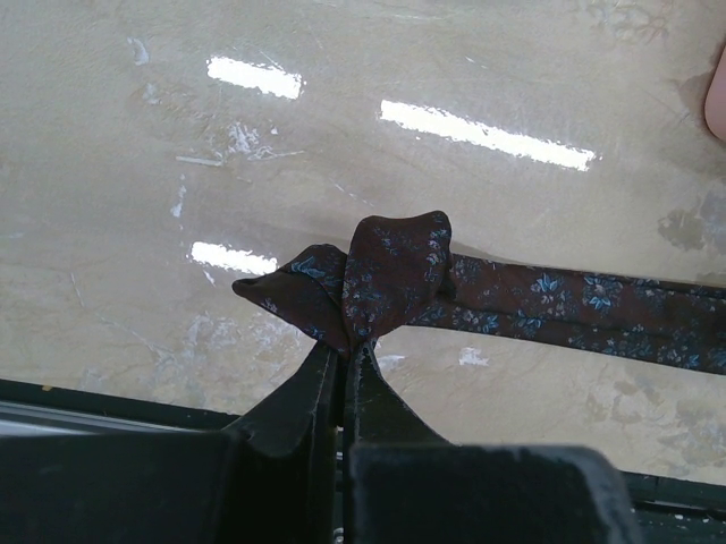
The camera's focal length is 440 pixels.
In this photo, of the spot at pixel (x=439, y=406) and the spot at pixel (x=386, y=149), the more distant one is the spot at pixel (x=439, y=406).
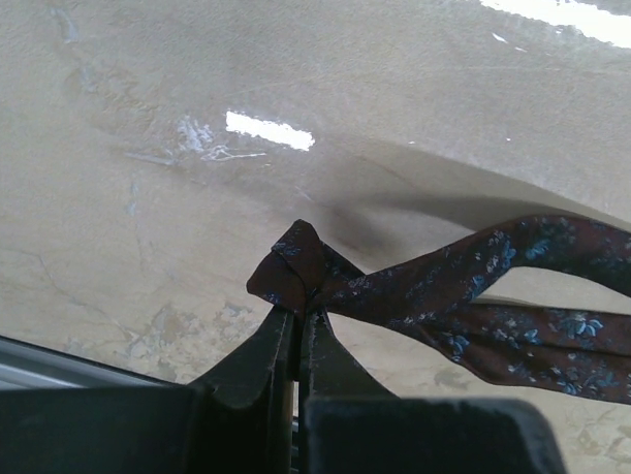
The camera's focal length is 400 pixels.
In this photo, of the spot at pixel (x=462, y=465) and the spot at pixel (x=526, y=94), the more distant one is the spot at pixel (x=526, y=94).
